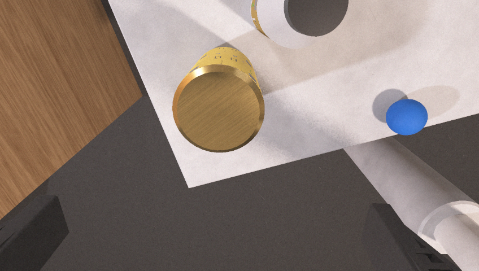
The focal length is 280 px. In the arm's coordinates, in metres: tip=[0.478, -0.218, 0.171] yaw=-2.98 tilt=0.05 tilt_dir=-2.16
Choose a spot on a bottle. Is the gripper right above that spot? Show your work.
Bottle: pixel (299, 18)
Spot straight below the gripper: (224, 117)
Error right in the picture ≈ 0.039 m
Error up in the picture ≈ 0.066 m
Picture right, in the arm's axes = (cos(yaw), sin(yaw)) = (cos(-2.98), sin(-2.98)) = (-0.987, -0.161)
Picture up, in the arm's axes = (-sin(yaw), cos(yaw)) = (0.161, -0.987)
Move = error right × picture right + error up × picture up = 0.039 × (-0.987, -0.161) + 0.066 × (0.161, -0.987) = (-0.028, -0.071) m
Target = tip + move = (0.478, -0.218) + (-0.028, -0.071) = (0.450, -0.289) m
Length of the move = √((-0.028)² + (-0.071)²) = 0.076 m
Lined up (within 0.02 m)? 0.076 ≥ 0.02, so no
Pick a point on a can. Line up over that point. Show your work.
Can: pixel (219, 102)
Spot straight below the gripper: (224, 117)
Error right in the picture ≈ -0.003 m
Error up in the picture ≈ 0.011 m
Picture right, in the arm's axes = (cos(yaw), sin(yaw)) = (cos(-2.98), sin(-2.98)) = (-0.987, -0.161)
Picture up, in the arm's axes = (-sin(yaw), cos(yaw)) = (0.161, -0.987)
Move = error right × picture right + error up × picture up = -0.003 × (-0.987, -0.161) + 0.011 × (0.161, -0.987) = (0.005, -0.010) m
Target = tip + move = (0.478, -0.218) + (0.005, -0.010) = (0.483, -0.228) m
Length of the move = √(0.005² + (-0.010)²) = 0.011 m
Lined up before the move (within 0.02 m)? 0.011 < 0.02, so yes
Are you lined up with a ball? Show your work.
Ball: pixel (406, 117)
Spot straight below the gripper: (224, 117)
Error right in the picture ≈ 0.186 m
Error up in the picture ≈ -0.027 m
Picture right, in the arm's axes = (cos(yaw), sin(yaw)) = (cos(-2.98), sin(-2.98)) = (-0.987, -0.161)
Picture up, in the arm's axes = (-sin(yaw), cos(yaw)) = (0.161, -0.987)
Move = error right × picture right + error up × picture up = 0.186 × (-0.987, -0.161) + (-0.027) × (0.161, -0.987) = (-0.188, -0.003) m
Target = tip + move = (0.478, -0.218) + (-0.188, -0.003) = (0.290, -0.221) m
Length of the move = √((-0.188)² + (-0.003)²) = 0.188 m
Lined up (within 0.02 m)? 0.188 ≥ 0.02, so no
